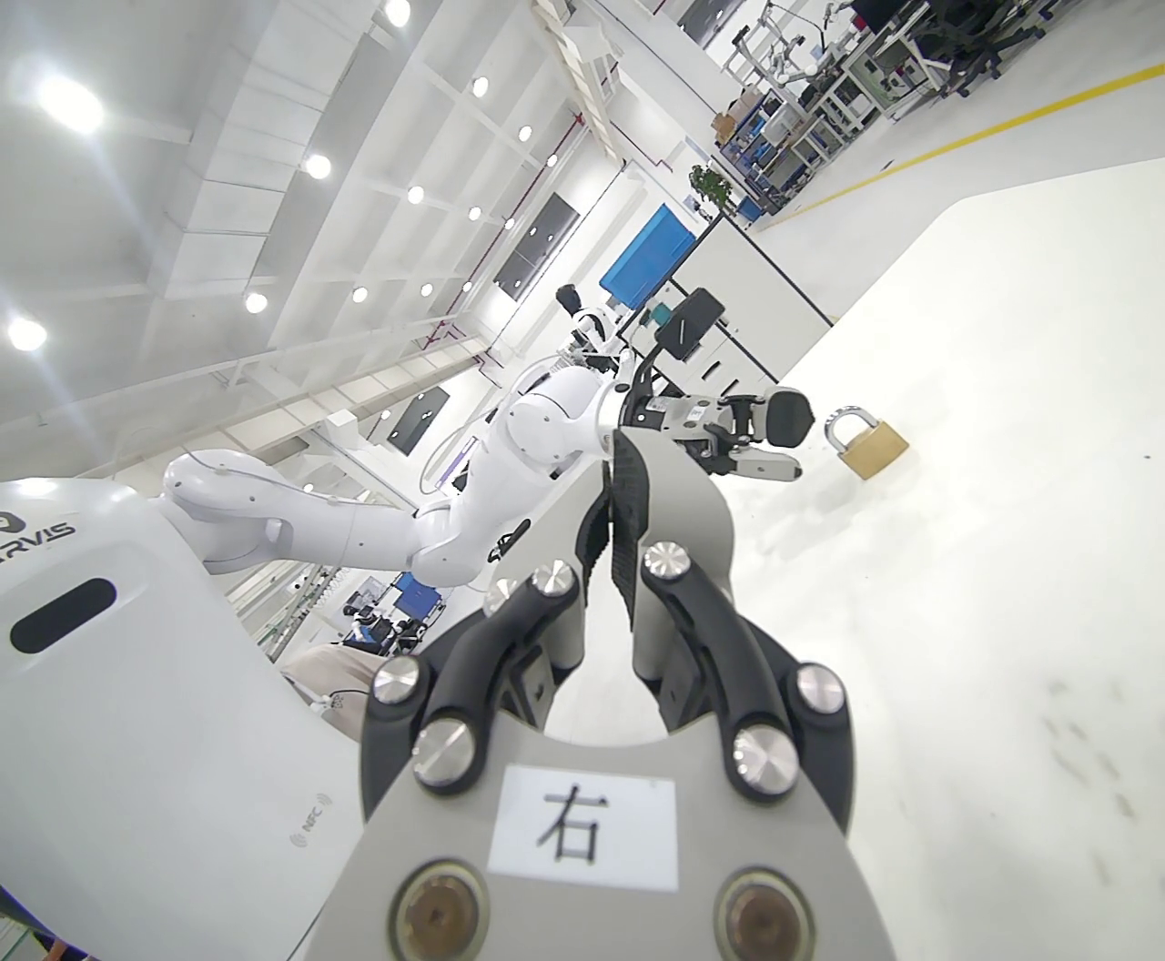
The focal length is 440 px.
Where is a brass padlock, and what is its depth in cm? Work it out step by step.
Pixel: (879, 445)
Endpoints: (841, 459), (879, 421)
Size in the image = √((879 − 841)² + (459 − 421)²) = 54 px
Real size ≈ 4.0 cm
Depth = focal length × real size / size in the image = 440 × 4.0 / 54 = 32.6 cm
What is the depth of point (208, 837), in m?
0.26
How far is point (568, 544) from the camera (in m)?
0.10
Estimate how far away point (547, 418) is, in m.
0.43
